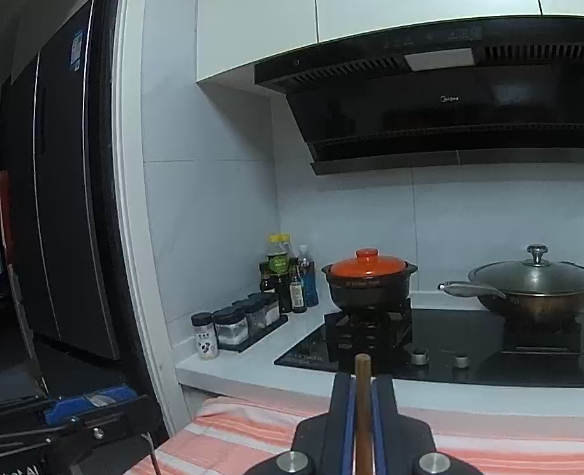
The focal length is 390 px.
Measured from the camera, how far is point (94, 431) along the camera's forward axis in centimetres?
14.3

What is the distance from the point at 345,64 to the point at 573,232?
77.1 cm

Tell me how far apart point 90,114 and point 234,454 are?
2.728 ft

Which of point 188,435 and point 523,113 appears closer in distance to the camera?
point 188,435

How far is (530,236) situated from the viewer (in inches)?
38.23

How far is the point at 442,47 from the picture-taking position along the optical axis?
71.2cm

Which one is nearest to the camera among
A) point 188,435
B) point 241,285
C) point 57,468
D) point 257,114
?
point 57,468

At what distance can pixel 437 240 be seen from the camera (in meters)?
1.119

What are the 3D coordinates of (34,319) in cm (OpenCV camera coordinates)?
(-108.6, 29.2, 134.2)

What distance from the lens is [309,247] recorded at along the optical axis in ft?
4.403

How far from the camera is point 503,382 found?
0.619 m

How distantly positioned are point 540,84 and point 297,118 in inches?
25.91

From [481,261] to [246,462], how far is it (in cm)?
85.6

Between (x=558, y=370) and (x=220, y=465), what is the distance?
2.193ft

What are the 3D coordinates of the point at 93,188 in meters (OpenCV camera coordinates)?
(-0.492, -0.129, 0.874)

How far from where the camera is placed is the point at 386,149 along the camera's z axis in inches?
41.82

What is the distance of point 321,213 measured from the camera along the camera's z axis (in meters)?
1.305

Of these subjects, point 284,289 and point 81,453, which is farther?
point 284,289

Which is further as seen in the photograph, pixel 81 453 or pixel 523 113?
pixel 523 113

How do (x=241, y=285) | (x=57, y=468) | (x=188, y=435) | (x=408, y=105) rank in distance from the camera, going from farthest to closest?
(x=241, y=285) > (x=408, y=105) > (x=188, y=435) > (x=57, y=468)

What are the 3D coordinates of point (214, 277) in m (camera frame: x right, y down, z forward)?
(-0.218, 0.106, 1.079)

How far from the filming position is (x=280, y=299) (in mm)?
1225

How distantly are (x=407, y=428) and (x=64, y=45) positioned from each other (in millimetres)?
1349
